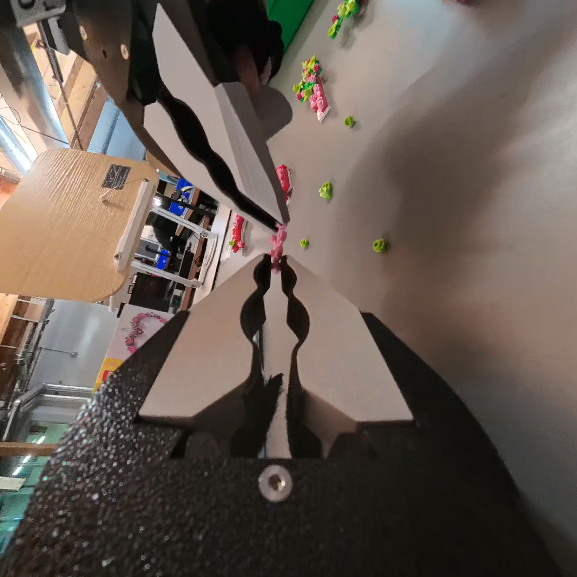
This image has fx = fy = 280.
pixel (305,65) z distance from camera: 34 cm
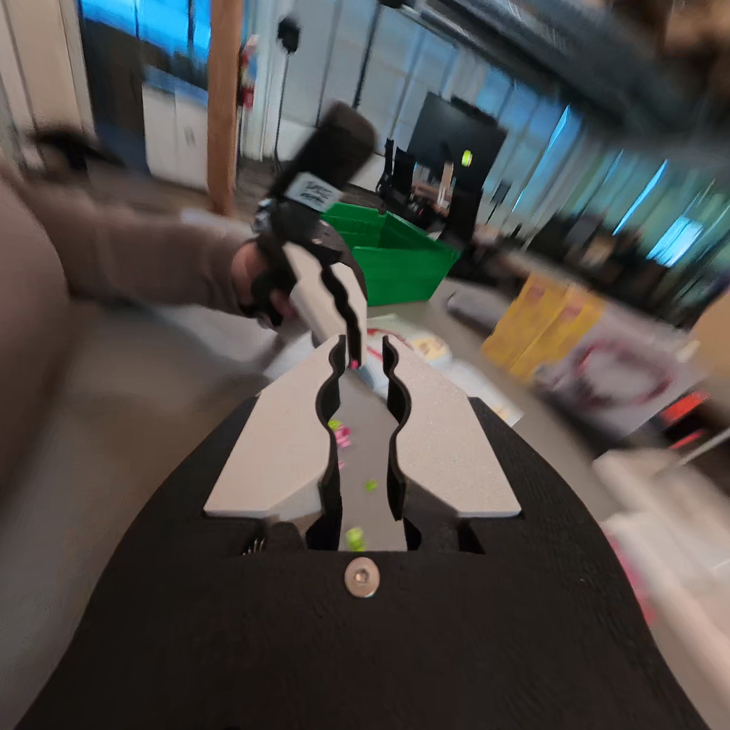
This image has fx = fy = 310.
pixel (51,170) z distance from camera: 42 cm
